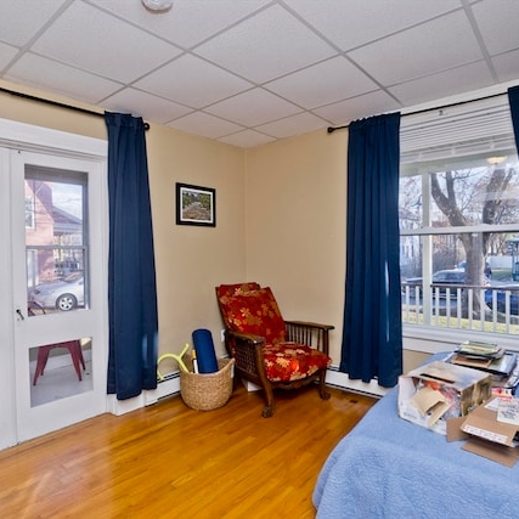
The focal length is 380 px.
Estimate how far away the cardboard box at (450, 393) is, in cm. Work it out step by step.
Edges: (397, 396), (491, 396)
True size ≈ 38.6 cm
Size in pixels = 491 - 397 = 94 px
Depth = focal length * true size / size in pixels = 380 * 38.6 / 94 = 156.0 cm
